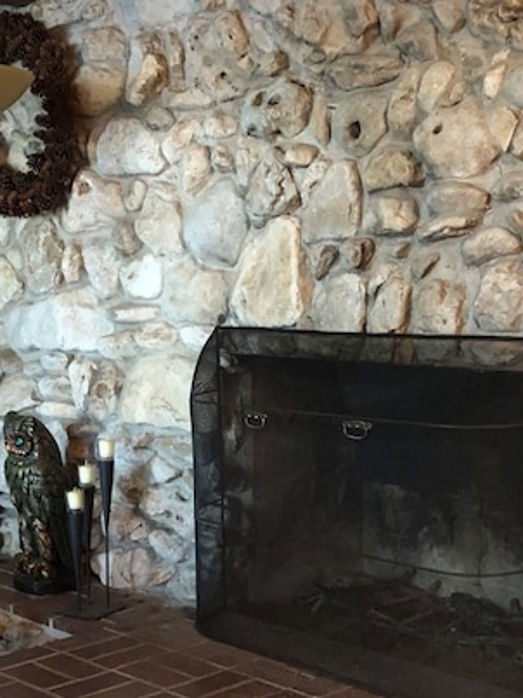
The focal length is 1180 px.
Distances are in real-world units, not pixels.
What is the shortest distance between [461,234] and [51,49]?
1.40 m

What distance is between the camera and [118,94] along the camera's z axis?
3259mm

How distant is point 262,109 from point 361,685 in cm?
137

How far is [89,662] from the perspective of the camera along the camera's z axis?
9.01 feet

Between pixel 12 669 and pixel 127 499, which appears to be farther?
pixel 127 499

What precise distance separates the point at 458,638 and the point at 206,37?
1.59 metres

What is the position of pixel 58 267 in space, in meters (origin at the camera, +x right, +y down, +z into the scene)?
(-0.59, -0.24, 3.44)

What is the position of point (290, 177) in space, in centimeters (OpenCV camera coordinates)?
(7, -40, 283)

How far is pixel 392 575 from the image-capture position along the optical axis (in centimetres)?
267

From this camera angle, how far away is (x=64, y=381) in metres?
3.47

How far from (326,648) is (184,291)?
998 millimetres

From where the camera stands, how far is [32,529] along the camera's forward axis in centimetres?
322

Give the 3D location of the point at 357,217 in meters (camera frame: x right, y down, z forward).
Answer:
(0.22, -0.30, 2.70)

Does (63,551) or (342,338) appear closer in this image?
(342,338)

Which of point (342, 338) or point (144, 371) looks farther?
point (144, 371)

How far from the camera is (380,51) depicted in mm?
2661

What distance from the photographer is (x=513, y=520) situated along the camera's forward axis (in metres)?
2.47

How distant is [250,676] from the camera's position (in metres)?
2.64

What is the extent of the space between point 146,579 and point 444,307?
1220mm

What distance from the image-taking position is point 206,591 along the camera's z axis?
9.80 ft

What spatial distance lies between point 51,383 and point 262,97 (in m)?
1.13
